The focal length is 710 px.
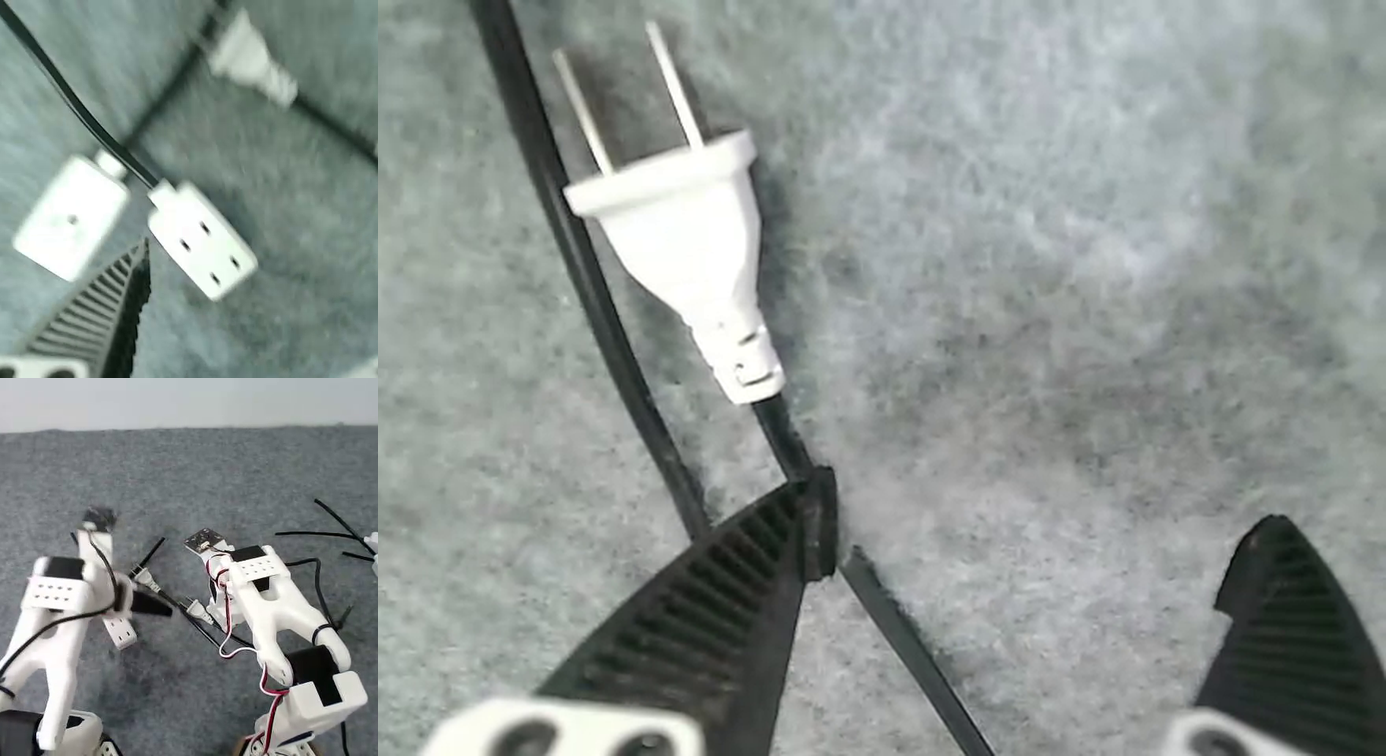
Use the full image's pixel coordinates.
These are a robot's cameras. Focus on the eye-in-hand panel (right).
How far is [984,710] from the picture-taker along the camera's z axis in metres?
0.157

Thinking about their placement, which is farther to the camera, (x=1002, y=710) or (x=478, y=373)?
(x=1002, y=710)

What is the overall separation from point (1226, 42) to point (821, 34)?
0.168 ft

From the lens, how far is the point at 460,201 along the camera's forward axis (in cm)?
10.3

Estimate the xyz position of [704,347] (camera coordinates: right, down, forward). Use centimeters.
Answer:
(-2.9, -0.5, 10.5)

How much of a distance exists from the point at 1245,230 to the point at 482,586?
0.500 feet

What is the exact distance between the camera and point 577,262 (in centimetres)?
10.3

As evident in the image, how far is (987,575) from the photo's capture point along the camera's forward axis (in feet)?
0.448

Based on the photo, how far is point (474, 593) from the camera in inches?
5.66

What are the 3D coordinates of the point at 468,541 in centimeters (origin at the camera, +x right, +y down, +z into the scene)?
(-8.2, 3.1, 13.7)

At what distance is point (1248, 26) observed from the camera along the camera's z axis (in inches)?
3.50

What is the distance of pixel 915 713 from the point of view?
6.23 inches

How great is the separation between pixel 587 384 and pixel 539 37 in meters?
0.053

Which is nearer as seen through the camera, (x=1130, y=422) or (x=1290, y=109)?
(x=1290, y=109)

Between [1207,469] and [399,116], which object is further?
[1207,469]

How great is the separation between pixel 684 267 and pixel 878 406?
0.039m

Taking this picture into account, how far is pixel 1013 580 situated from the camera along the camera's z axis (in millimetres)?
137
